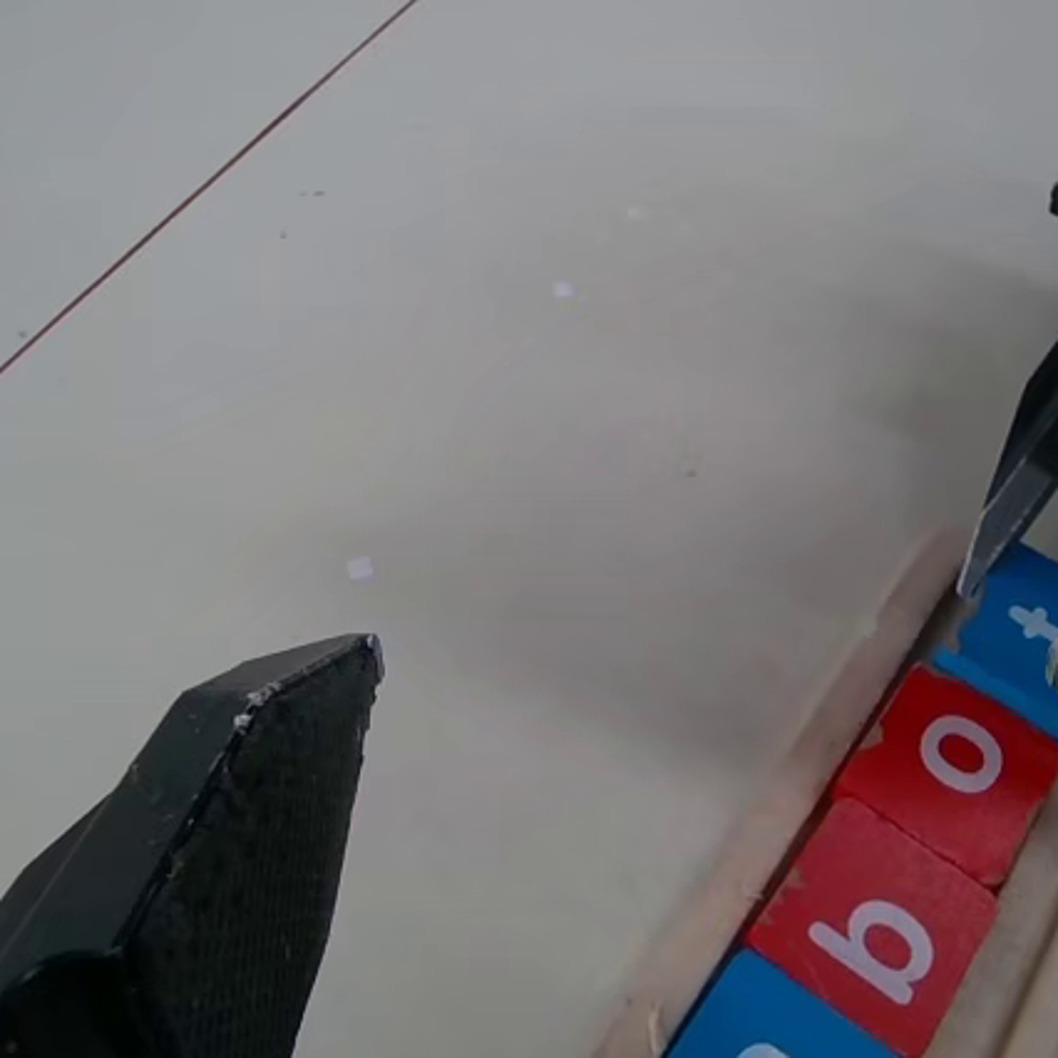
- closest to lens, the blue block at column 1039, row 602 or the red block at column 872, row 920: the red block
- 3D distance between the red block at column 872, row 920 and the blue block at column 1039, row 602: 0.071m
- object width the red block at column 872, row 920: 0.031m
